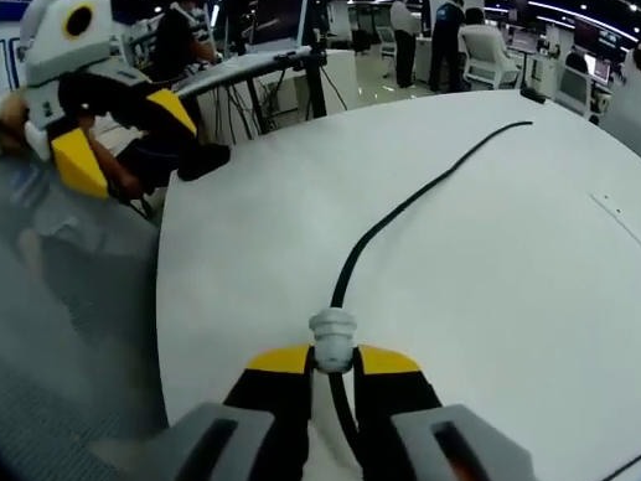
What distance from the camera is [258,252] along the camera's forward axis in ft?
0.827

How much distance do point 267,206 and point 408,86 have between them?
3.898 meters

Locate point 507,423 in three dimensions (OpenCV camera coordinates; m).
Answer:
(0.121, 0.125, 0.107)

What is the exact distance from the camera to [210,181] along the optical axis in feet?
1.221

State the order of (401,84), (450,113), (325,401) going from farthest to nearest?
(401,84)
(450,113)
(325,401)

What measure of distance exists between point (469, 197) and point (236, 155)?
371 mm

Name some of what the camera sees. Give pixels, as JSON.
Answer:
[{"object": "small white cable gland", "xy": [334, 339]}]

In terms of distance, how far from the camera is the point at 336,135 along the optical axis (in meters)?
0.417

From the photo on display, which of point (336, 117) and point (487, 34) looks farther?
point (487, 34)

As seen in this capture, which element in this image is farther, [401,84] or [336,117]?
[401,84]

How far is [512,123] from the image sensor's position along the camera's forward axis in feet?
1.349

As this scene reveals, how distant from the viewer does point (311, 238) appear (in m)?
0.255

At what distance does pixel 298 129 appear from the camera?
0.461 meters

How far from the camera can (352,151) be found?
0.367m

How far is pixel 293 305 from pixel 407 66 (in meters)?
3.905

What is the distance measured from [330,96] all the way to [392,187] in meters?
1.637

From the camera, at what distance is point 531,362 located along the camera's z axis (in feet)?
0.426

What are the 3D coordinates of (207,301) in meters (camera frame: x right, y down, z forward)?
(-0.103, 0.056, 0.218)
